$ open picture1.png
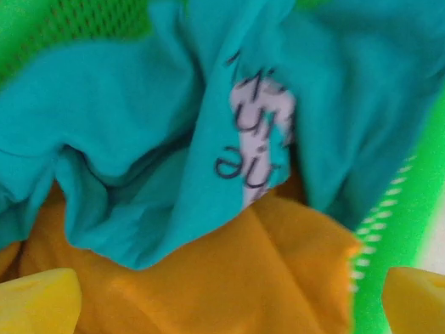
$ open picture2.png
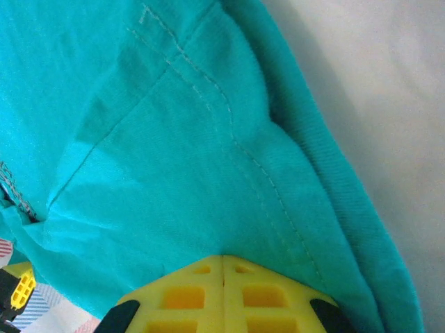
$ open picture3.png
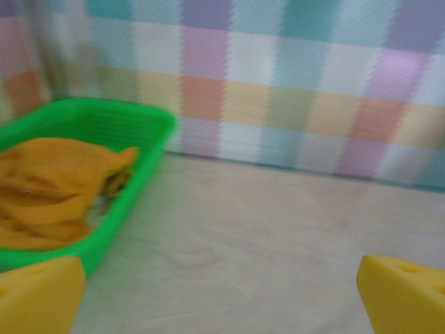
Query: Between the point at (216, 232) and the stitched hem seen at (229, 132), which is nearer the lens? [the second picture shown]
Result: the stitched hem seen at (229, 132)
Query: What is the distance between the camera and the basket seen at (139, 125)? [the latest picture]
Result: 55.4 centimeters
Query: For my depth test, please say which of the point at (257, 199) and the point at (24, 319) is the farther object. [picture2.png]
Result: the point at (24, 319)
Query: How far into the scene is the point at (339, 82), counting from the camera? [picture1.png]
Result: 20.8 centimeters
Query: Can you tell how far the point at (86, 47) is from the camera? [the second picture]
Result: 9.8 centimeters
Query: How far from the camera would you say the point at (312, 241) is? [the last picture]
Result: 42.8 centimeters
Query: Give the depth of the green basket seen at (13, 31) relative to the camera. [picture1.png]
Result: 18.7 centimeters
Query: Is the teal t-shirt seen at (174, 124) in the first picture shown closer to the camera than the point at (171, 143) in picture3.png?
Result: yep
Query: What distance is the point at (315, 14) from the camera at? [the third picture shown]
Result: 44.9 centimeters
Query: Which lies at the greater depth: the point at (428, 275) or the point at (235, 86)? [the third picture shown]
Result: the point at (235, 86)
